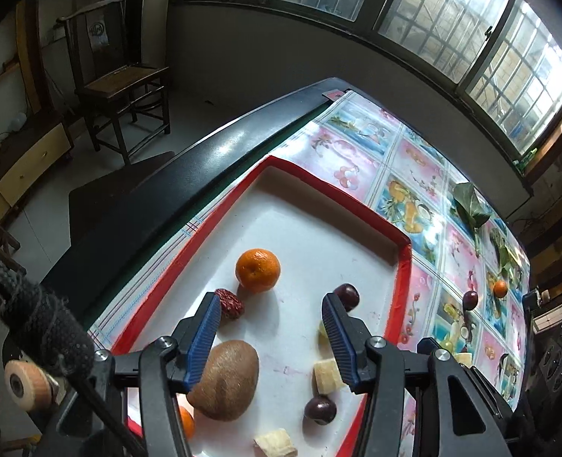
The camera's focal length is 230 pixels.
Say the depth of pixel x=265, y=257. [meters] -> Maybe 0.182 m.
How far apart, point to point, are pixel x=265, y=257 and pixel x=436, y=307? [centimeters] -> Just about 24.3 cm.
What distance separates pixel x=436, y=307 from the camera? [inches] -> Looks like 9.7 in.
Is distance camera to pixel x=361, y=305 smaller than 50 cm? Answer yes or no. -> yes
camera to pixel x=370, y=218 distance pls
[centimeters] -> Somewhere near 25.7 cm.
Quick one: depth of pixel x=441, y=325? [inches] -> It's roughly 9.2 in from the lens.
